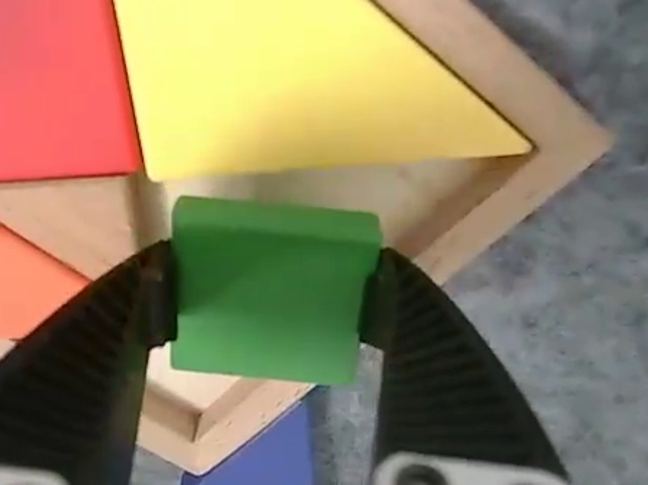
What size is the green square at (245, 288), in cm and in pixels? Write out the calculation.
True size ≈ 3.4 cm
Edges: (178, 282), (361, 299)
Size in the image = √((361 − 178)² + (299 − 282)²) = 184 px
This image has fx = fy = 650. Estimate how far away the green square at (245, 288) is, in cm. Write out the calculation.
Depth = focal length × true size / size in the image = 650 × 3.4 / 184 = 12.0 cm
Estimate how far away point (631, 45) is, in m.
0.119
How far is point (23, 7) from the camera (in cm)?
11.0
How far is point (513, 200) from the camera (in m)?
0.124
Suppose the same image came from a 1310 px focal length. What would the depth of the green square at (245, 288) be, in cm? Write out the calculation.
Depth = focal length × true size / size in the image = 1310 × 3.4 / 184 = 24.2 cm
